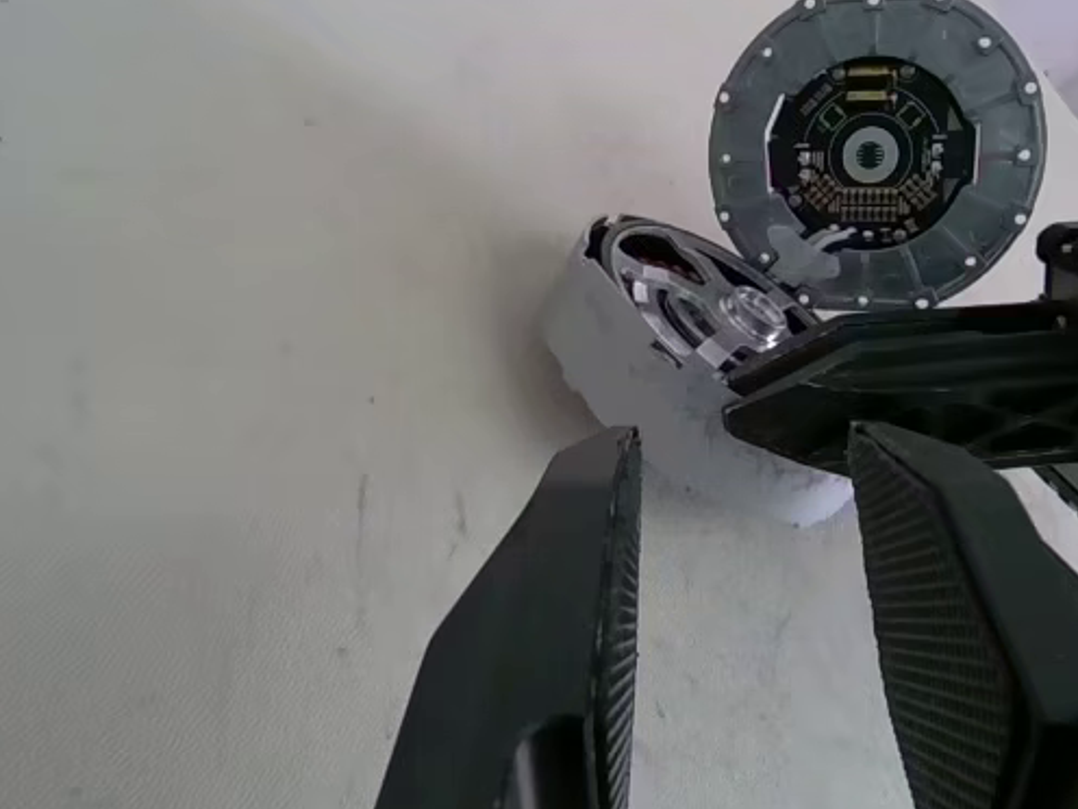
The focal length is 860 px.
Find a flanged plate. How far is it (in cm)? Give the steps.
Position in the image: (881, 131)
Opposite edges: (711, 146), (1044, 146)
Size in the image = 1044 - 711 = 333 px
True size: about 7.8 cm
Distance from the camera = focal length * true size / size in the image = 860 * 7.8 / 333 = 20.1 cm
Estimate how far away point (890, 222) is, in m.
0.215
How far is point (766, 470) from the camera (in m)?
0.190
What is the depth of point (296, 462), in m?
0.174
